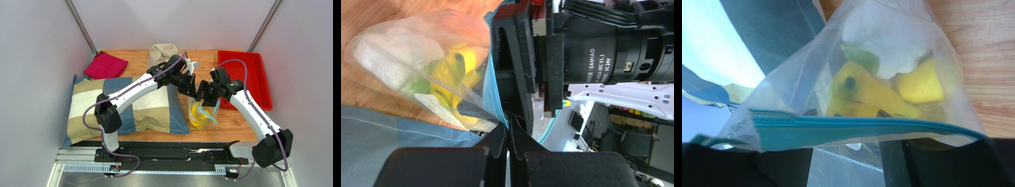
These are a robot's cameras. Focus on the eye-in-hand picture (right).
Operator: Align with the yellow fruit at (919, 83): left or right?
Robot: right
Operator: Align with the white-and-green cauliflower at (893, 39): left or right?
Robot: right
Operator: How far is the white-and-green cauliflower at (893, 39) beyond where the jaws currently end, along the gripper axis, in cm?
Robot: 10.3
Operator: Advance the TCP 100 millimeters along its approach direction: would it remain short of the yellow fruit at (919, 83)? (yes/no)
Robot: no
